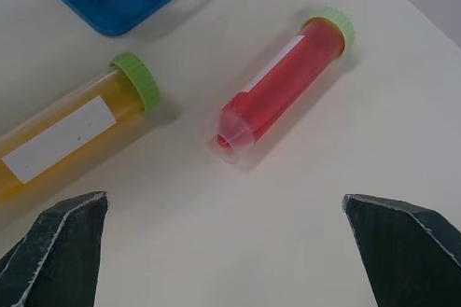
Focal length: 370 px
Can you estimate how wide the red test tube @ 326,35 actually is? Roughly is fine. Close to 27 mm.
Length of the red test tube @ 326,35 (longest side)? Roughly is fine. It's 124 mm long.
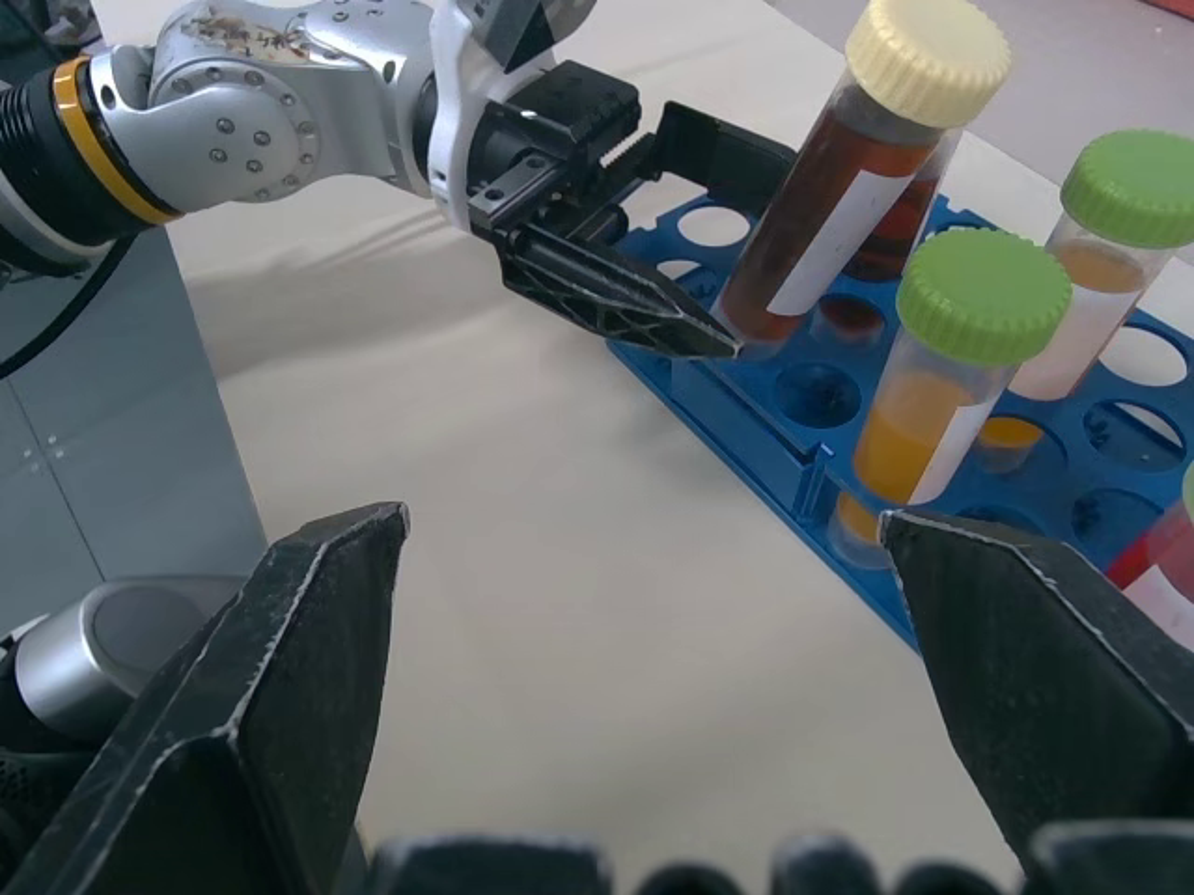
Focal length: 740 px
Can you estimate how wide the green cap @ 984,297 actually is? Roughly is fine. Close to 32 mm.
